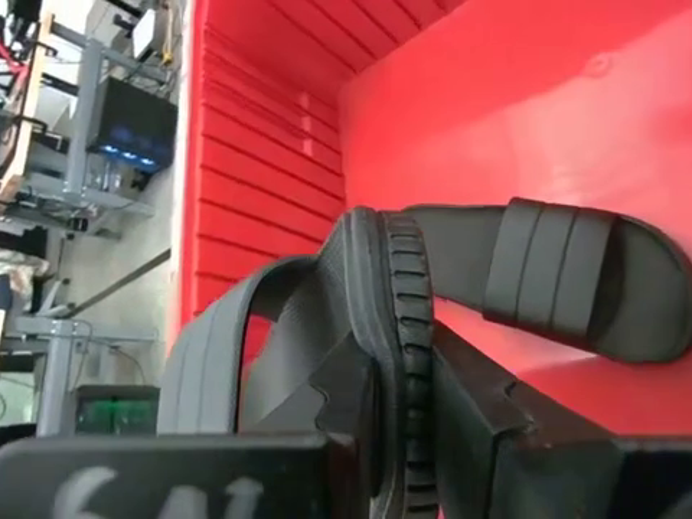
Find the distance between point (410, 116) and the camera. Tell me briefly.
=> About 51.6 cm from the camera.
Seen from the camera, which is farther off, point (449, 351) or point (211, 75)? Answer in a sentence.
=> I think point (211, 75).
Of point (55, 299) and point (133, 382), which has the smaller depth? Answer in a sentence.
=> Point (133, 382) is nearer.
